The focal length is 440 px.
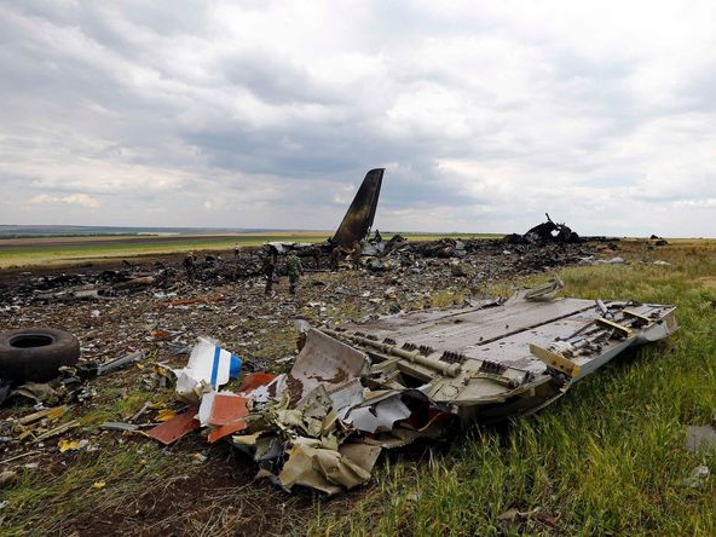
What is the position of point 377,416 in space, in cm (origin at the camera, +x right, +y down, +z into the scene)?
(14, 103, 304)

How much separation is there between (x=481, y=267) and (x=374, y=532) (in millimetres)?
13552

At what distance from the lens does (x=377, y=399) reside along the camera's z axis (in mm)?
3052

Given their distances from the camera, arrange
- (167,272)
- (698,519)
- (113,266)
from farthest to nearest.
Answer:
1. (113,266)
2. (167,272)
3. (698,519)

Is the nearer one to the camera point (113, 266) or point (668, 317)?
point (668, 317)

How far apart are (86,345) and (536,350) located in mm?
6601

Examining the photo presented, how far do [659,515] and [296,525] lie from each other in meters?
1.95

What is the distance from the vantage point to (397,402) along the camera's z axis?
3119 millimetres

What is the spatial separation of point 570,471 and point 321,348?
2.32 m

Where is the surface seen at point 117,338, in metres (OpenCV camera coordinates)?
(-3.85, 1.12, 7.13)

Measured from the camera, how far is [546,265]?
15.4 metres

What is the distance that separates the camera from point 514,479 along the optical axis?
2656mm

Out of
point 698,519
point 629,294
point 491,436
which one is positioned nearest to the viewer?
point 698,519

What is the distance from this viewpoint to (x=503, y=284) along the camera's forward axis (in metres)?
11.4

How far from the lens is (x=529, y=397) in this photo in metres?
2.95

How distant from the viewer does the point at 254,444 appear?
305 centimetres

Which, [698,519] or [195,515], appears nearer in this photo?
[698,519]

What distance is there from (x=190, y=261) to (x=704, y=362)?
513 inches

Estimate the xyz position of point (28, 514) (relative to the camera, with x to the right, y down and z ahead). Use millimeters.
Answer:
(-2000, 1496, 2709)

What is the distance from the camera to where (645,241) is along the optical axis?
28915 mm

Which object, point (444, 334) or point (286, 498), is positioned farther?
point (444, 334)

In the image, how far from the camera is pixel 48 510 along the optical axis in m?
2.73

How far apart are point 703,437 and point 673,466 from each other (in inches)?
24.9
